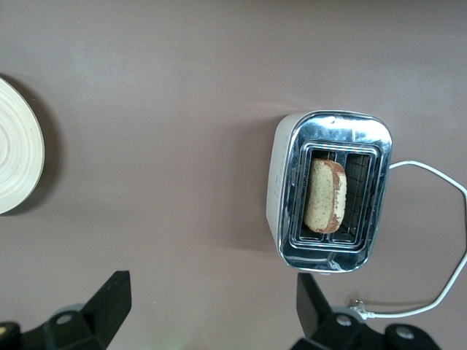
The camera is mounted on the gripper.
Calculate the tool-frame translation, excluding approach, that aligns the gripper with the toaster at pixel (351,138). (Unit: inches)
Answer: Right 7.0 in / up 3.3 in
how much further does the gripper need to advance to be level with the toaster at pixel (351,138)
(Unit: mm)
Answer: ~248 mm
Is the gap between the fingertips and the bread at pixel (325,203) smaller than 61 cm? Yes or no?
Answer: Yes
